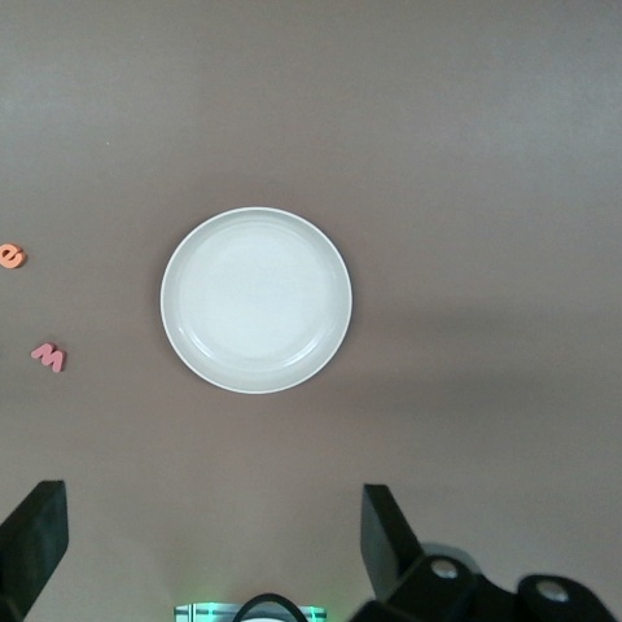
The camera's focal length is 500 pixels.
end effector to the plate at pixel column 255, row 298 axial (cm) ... 38.4
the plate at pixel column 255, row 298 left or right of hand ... right
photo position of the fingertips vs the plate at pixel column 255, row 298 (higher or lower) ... lower
